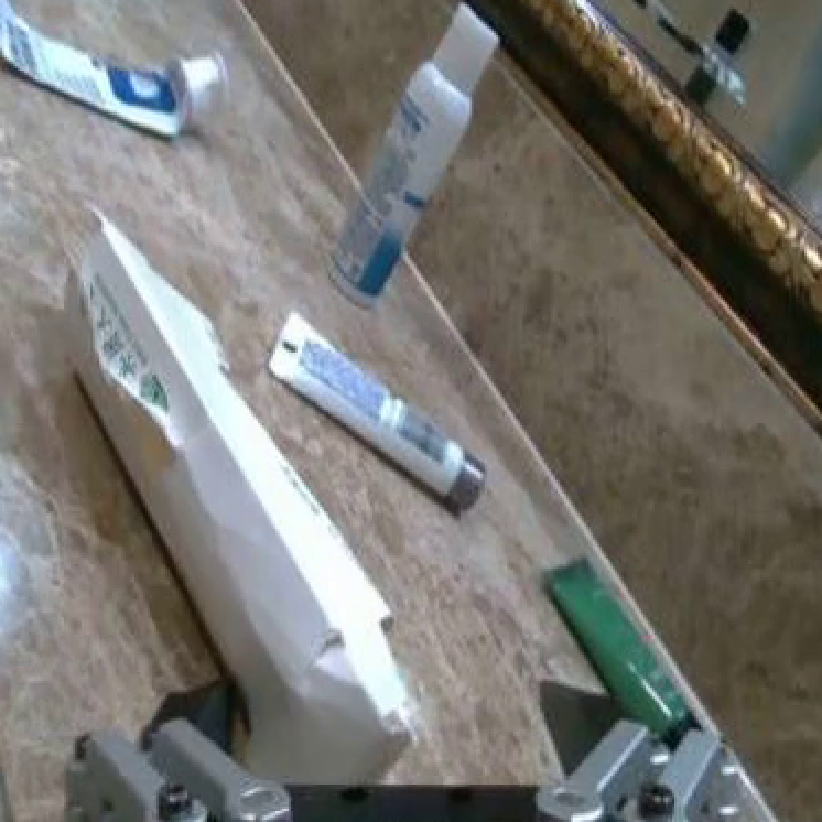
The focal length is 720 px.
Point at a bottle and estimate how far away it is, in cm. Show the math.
Location: (430, 117)
Edge pixels: (384, 141), (443, 167)
Size in the image = sqrt((443 - 384)^2 + (167 - 141)^2) = 64 px
True size: about 3.6 cm
Distance from the camera = focal length * true size / size in the image = 720 * 3.6 / 64 = 40.5 cm
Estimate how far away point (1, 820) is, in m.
0.17
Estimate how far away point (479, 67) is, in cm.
40.0
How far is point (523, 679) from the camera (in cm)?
32.5
